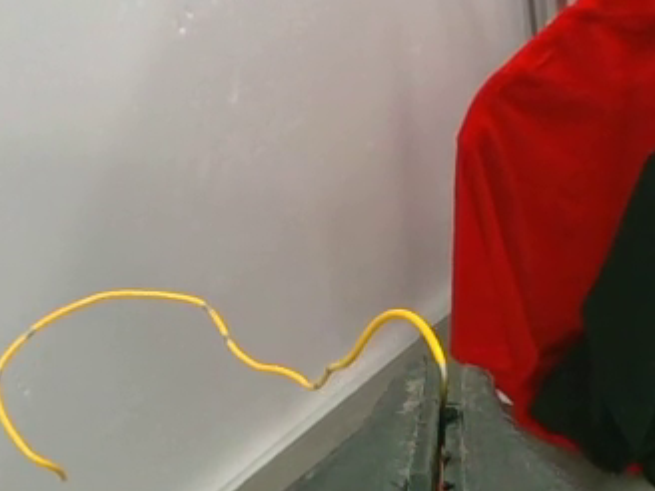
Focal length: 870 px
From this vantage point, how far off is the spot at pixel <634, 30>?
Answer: 72.7 centimetres
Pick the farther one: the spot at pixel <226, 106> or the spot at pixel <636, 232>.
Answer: the spot at pixel <226, 106>
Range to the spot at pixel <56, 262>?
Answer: 76.6 centimetres
